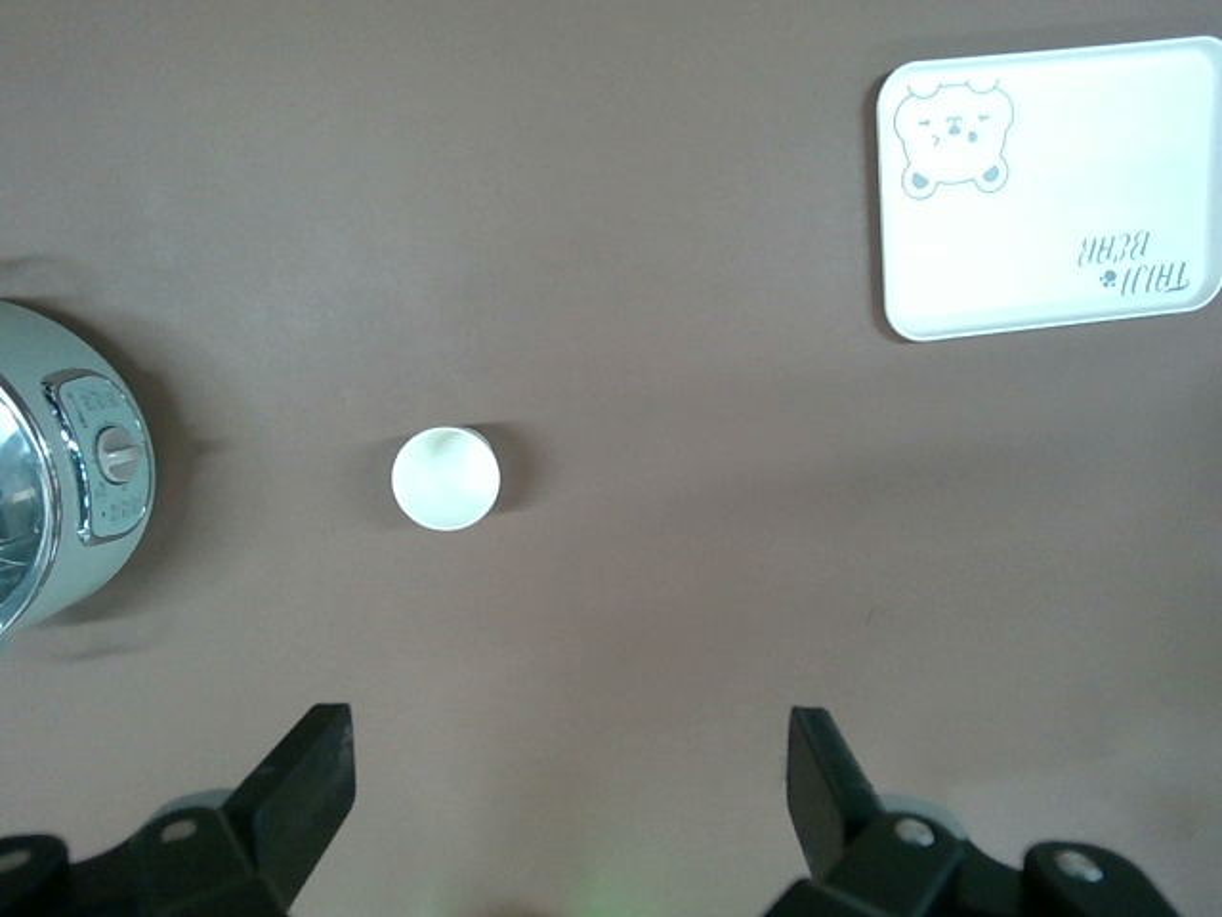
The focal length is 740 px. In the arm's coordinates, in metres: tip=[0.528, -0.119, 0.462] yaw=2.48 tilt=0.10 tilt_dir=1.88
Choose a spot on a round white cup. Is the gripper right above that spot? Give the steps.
Round white cup: pixel (445, 476)
Spot straight below the gripper: (557, 460)
Error right in the image ≈ -0.081 m
Error up in the image ≈ 0.003 m
Image right, in the arm's axes = (cos(yaw), sin(yaw)) = (cos(2.48), sin(2.48)) = (-0.789, 0.614)
Image up, in the arm's axes = (-sin(yaw), cos(yaw)) = (-0.614, -0.789)
Move = error right × image right + error up × image up = -0.081 × (-0.789, 0.614) + 0.003 × (-0.614, -0.789) = (0.062, -0.052) m
Target = tip + move = (0.528, -0.119) + (0.062, -0.052) = (0.590, -0.171) m
Distance to move = √(0.062² + (-0.052)²) = 0.081 m
Lined up (within 0.02 m)? 0.081 ≥ 0.02, so no
